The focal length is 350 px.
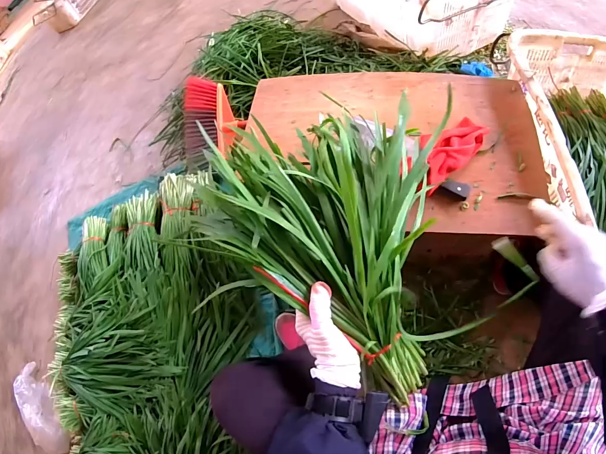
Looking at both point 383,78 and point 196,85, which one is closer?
point 383,78

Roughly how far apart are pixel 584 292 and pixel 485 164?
0.359m

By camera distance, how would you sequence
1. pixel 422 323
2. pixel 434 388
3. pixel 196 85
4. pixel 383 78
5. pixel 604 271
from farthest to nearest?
pixel 196 85
pixel 422 323
pixel 383 78
pixel 434 388
pixel 604 271

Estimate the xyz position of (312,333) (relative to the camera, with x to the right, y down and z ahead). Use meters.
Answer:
(0.009, 0.127, 0.398)

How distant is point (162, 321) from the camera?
0.801 m

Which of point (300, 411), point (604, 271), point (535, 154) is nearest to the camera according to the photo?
point (604, 271)

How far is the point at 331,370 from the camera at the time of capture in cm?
38.2

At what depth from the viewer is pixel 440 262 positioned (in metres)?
0.796

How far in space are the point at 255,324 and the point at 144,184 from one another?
0.616m

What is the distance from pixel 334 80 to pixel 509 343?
74.1 cm

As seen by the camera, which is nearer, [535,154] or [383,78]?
[535,154]

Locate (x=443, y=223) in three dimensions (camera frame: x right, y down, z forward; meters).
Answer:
(0.235, -0.007, 0.547)

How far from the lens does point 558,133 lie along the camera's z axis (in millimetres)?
481

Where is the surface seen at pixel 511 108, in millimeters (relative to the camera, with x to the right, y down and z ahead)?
(410, -247, 574)

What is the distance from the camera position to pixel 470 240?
2.569 ft

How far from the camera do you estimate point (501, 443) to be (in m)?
0.298

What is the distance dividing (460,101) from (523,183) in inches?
8.46

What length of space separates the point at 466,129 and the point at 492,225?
19.2cm

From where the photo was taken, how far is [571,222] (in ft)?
0.942

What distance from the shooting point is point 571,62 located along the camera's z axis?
0.621 m

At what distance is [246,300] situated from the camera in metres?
0.886

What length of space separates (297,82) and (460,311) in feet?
2.176

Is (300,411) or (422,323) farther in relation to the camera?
(422,323)
